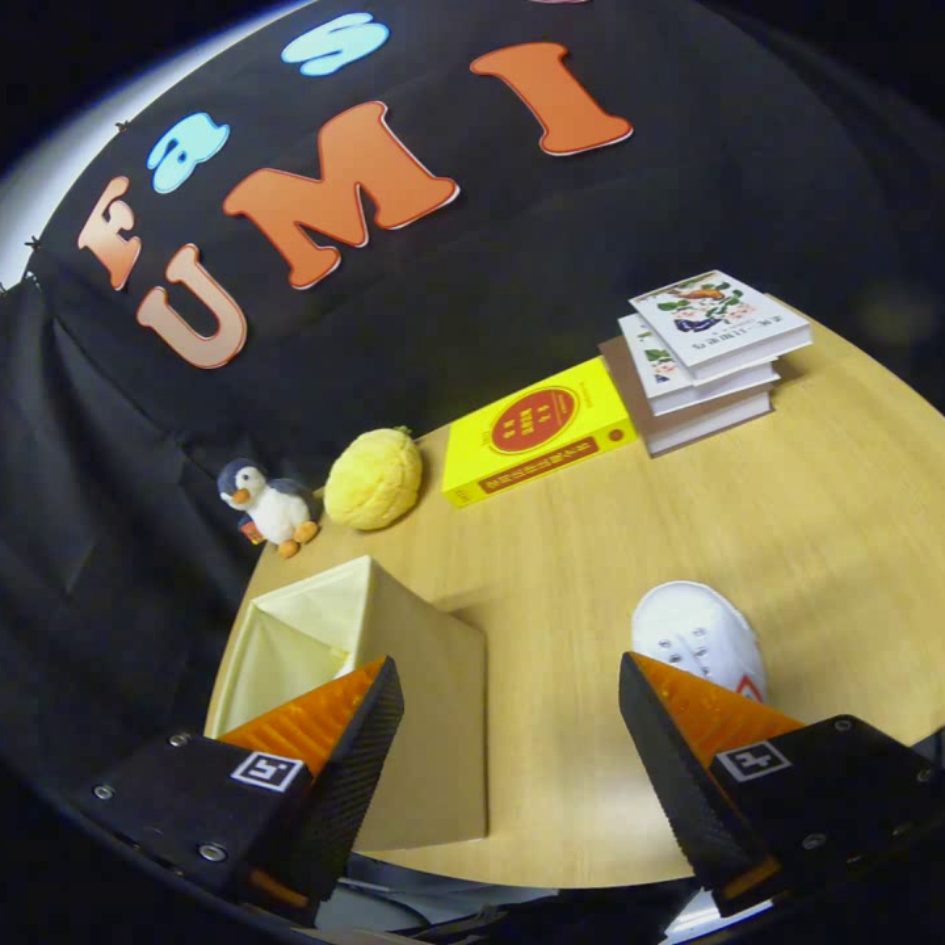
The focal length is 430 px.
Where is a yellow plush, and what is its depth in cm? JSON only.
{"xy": [376, 470], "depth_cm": 61.8}
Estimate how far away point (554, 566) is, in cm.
44.1
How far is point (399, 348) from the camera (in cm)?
80.1
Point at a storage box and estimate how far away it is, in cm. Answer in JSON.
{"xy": [340, 618], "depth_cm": 39.4}
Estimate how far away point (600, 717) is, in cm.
29.4
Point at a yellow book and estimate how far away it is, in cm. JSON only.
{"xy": [557, 421], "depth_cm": 56.9}
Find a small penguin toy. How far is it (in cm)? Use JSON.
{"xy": [271, 503], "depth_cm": 74.1}
